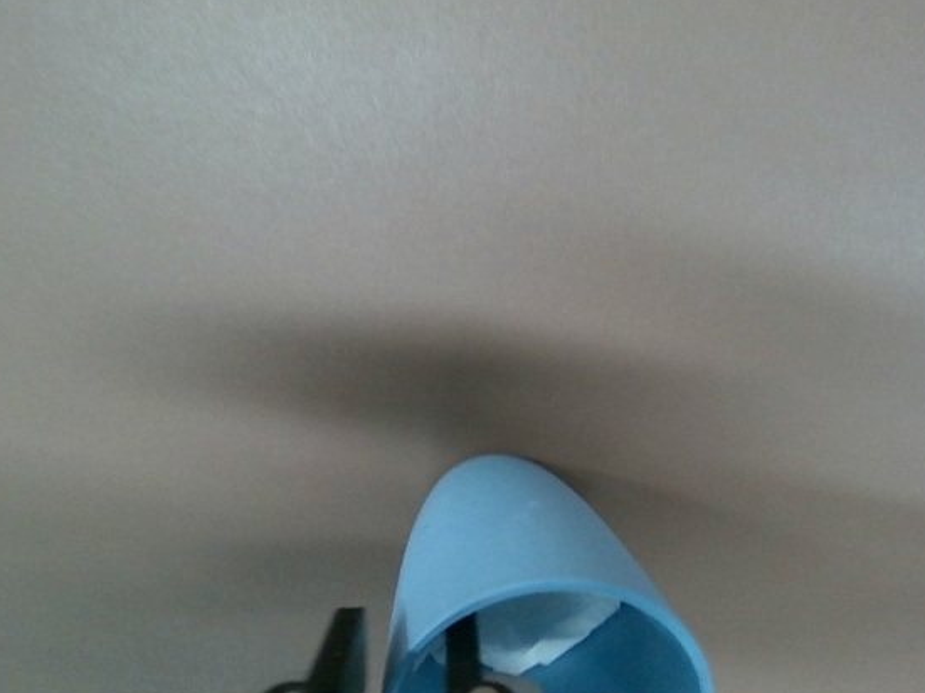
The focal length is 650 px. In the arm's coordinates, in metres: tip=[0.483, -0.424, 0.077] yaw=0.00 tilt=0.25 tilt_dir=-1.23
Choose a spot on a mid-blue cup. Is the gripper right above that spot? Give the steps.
Mid-blue cup: pixel (500, 535)
Spot straight below the gripper: (402, 636)
Offset right in the picture ≈ 0.026 m
Offset up in the picture ≈ 0.025 m
Picture right, in the arm's axes = (cos(yaw), sin(yaw)) = (cos(0.00), sin(0.00)) = (1.000, 0.000)
Picture up, in the arm's axes = (-sin(yaw), cos(yaw)) = (0.000, 1.000)
Move = offset right × picture right + offset up × picture up = 0.026 × (1.000, 0.000) + 0.025 × (0.000, 1.000) = (0.026, 0.025) m
Target = tip + move = (0.483, -0.424) + (0.026, 0.025) = (0.509, -0.399) m
Distance to move = √(0.026² + 0.025²) = 0.036 m
Lined up (within 0.02 m)? 0.036 ≥ 0.02, so no
